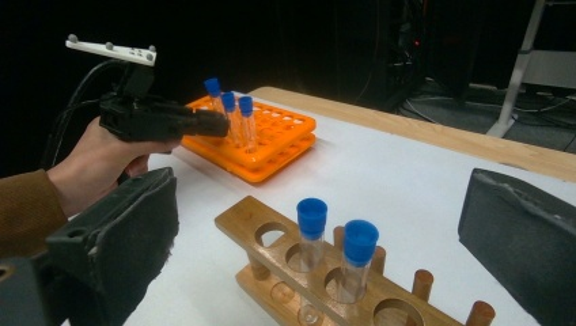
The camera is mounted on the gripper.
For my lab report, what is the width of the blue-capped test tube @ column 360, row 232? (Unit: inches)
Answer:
0.5 in
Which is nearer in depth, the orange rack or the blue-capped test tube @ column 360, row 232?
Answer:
the blue-capped test tube
